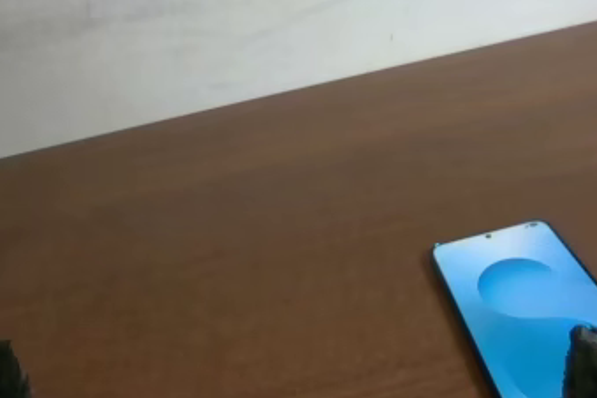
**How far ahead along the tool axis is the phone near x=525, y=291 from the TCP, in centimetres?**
17.6cm

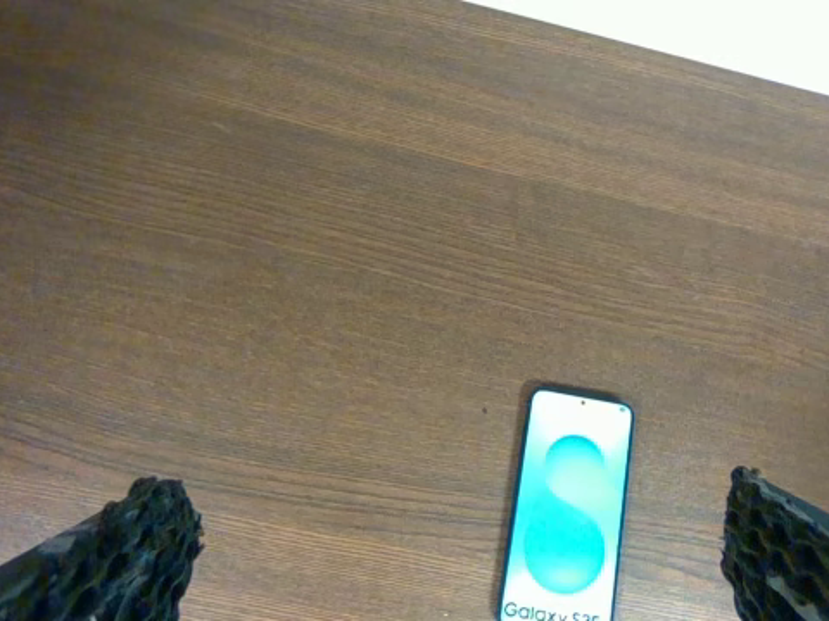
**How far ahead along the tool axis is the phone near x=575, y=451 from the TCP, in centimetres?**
23.4cm

